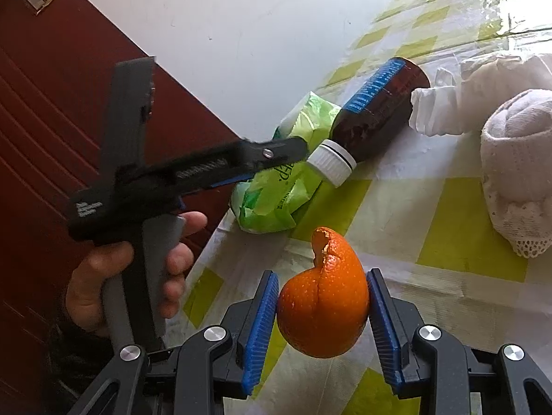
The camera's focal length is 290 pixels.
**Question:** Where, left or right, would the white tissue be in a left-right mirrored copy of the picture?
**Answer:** left

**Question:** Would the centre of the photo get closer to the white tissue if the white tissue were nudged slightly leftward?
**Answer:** yes

